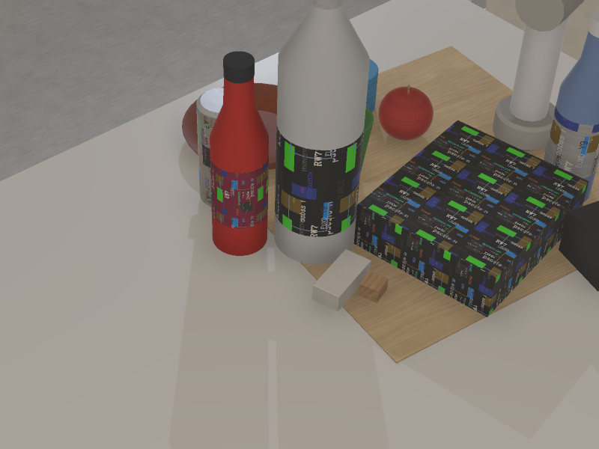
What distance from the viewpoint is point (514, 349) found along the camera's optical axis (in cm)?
112.5

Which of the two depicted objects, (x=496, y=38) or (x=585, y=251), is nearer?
(x=585, y=251)

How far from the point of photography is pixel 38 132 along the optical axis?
2.59 meters

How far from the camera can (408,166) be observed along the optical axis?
124.0 centimetres

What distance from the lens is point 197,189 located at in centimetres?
129.2

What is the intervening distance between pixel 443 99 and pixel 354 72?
40.1 cm

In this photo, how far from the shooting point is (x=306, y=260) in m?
1.20

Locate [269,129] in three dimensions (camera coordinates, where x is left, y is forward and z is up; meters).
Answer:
(0.037, 1.372, 0.116)

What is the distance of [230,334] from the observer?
1.13 m

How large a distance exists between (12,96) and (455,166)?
1.70m

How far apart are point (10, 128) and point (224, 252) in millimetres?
1526

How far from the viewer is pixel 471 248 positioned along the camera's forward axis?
1.15 metres

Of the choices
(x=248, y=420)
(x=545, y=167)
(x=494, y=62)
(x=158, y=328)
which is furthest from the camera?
(x=494, y=62)

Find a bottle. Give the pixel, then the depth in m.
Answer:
(239, 163), 1.127 m

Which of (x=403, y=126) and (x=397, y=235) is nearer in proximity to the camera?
(x=397, y=235)

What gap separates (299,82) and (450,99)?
42.8cm

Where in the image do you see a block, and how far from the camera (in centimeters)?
(373, 286), 115.8 centimeters

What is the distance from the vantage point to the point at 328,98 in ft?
3.48

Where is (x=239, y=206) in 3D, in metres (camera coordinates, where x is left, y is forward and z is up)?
(0.061, 1.165, 0.019)
